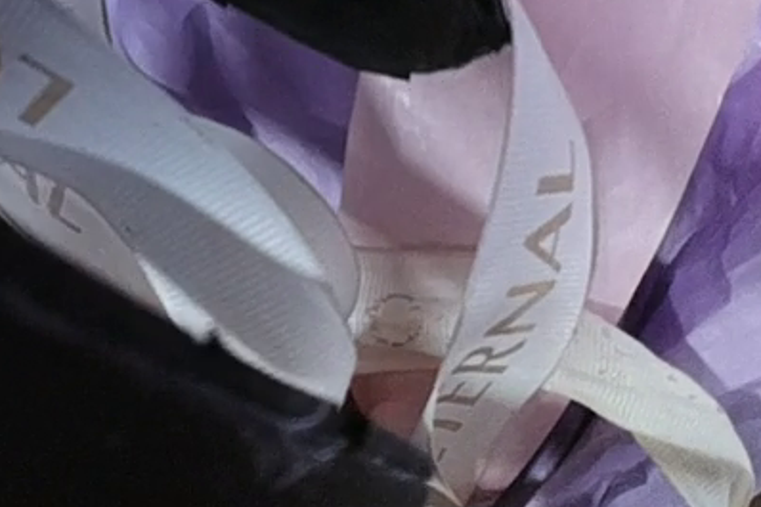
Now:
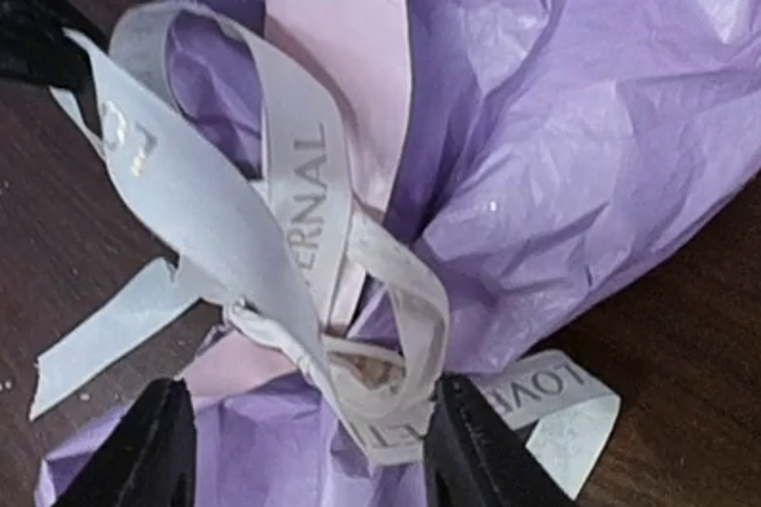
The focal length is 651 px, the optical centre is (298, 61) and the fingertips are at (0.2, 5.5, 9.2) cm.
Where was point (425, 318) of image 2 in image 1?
[716, 485]
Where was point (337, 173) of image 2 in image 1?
[576, 239]
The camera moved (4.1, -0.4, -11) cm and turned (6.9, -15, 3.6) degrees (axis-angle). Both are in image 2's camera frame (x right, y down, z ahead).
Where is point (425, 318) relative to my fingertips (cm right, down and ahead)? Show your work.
Match in image 1: (716, 485)
Lens distortion: too large to triangulate
Estimated depth ~ 14.7 cm
Right of the camera ~ 3.1 cm
Down from the camera ~ 6.2 cm
Offset = (right, down, depth) - fingertips = (3.1, 6.2, 14.7) - (0.2, 5.5, 9.2) = (2.9, 0.7, 5.5) cm
Between the fingers? no
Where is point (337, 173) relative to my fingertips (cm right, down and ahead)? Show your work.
Match in image 1: (576, 239)
Lens distortion: large, but it has little effect on this depth
Corrected for the turn = (576, 239) rotated by (-6.9, 15, -3.6) degrees = (846, 339)
Parallax in x = 846 - 337 = 509 px
Pixels from centre = 846 - 298 = 548 px
Depth = (focal length * move right - pixels from centre * move ahead) / parallax = (651 * 4.1 - 548 * (-11)) / 509 = (2669.1 - (-6028)) / 509 = 8697.1 / 509 = 17.1 cm
Right of the camera = (x - centre x) * depth / focal length = (337 - 298) * 17.1 / 651 = 1.0 cm
Down from the camera = (y - centre y) * depth / focal length = (173 - 61) * 17.1 / 651 = 2.9 cm
Offset = (right, down, depth) - fingertips = (1.0, 2.9, 17.1) - (0.2, 5.5, 9.2) = (0.8, -2.6, 7.9) cm
Between the fingers? no
